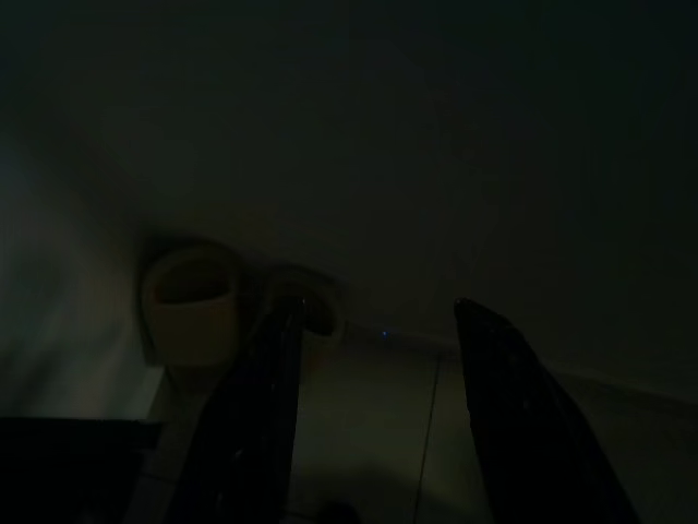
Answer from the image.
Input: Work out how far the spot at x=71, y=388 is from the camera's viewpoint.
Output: 42.4 cm or so.
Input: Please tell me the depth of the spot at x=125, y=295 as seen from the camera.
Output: Its depth is about 48.4 cm.
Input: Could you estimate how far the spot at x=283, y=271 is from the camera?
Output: 50.5 cm, roughly.
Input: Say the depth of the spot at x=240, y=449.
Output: Close to 6.8 cm.
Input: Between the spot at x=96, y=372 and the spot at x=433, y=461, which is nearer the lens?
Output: The spot at x=96, y=372 is the nearer one.
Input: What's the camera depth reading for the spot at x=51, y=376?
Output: Close to 39.0 cm.
